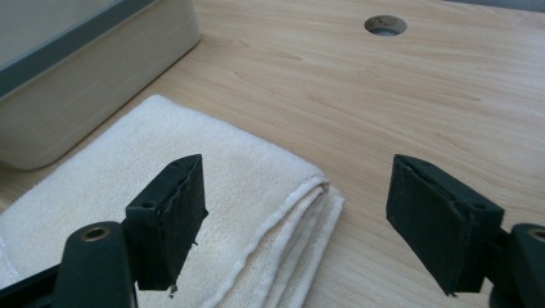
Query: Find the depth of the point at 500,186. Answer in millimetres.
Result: About 194 mm from the camera.
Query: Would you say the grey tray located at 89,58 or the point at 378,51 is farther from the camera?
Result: That would be the point at 378,51.
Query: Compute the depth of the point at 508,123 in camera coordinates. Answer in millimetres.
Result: Depth: 226 mm.
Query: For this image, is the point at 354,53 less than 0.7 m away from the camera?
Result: yes
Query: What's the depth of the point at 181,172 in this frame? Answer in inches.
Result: It's roughly 3.3 in from the lens.
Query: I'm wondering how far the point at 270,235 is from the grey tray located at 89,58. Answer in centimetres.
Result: Roughly 21.7 cm in a straight line.
